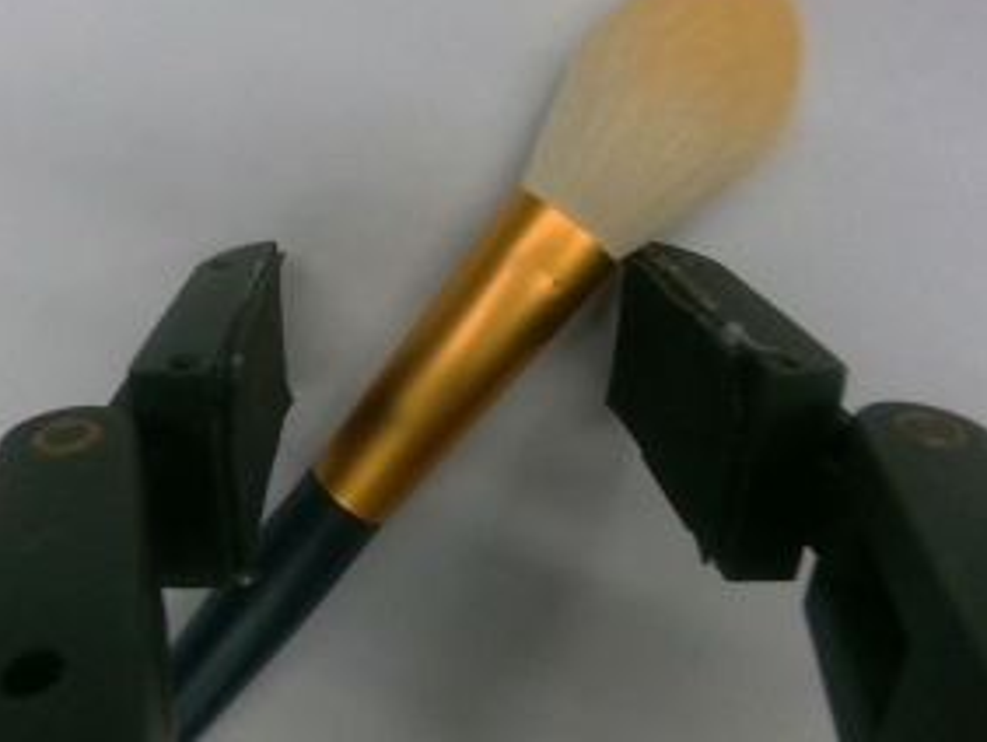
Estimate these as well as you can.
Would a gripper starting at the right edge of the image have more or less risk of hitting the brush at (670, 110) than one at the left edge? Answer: more
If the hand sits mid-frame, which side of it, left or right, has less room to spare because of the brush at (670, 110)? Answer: right
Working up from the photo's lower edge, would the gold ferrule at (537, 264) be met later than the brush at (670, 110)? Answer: no
